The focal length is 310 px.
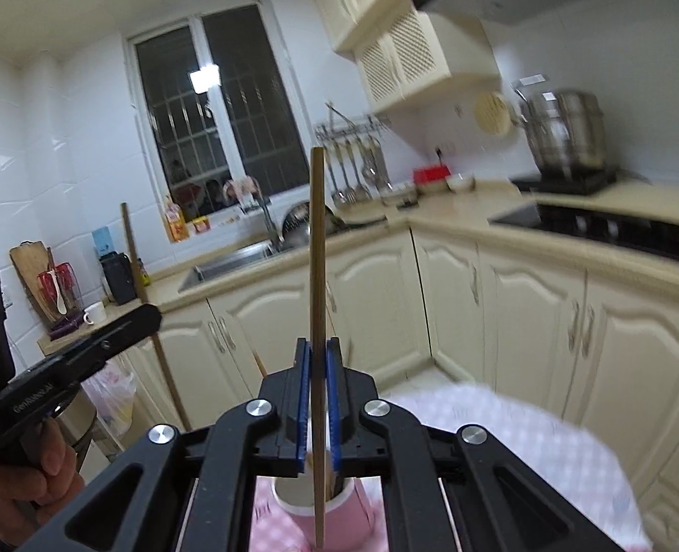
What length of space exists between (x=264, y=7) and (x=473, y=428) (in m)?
2.182

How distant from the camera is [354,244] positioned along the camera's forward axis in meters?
1.229

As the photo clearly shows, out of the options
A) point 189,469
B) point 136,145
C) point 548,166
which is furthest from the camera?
point 136,145

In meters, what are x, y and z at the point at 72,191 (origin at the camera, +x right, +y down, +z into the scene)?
(-1.405, -0.445, 1.167)

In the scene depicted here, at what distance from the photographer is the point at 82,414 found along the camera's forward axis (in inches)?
24.83

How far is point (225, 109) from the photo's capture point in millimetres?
1510

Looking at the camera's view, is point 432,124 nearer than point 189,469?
No

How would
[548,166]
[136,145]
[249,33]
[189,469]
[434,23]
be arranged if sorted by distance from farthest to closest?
[249,33]
[136,145]
[434,23]
[548,166]
[189,469]

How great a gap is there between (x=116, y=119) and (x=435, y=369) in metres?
2.166

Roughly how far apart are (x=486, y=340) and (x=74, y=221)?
1.953 m

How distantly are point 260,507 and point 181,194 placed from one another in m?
1.652

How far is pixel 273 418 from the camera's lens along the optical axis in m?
0.073

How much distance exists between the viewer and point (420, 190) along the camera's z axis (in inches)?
66.24

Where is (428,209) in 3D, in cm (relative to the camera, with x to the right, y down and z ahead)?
(39.7, -29.1, 134.2)

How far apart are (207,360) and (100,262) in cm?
85.9

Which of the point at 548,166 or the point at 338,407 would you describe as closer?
the point at 338,407

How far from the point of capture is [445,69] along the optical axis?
99.0cm

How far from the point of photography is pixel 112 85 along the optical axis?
115.3cm

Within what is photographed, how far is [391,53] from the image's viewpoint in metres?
1.237

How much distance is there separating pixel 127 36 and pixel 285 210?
1.567 metres

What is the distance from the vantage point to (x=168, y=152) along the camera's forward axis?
57.87 inches

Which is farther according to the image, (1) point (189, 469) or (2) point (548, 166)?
(2) point (548, 166)

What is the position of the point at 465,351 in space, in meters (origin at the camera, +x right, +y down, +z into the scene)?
(0.515, 0.308, 1.184)
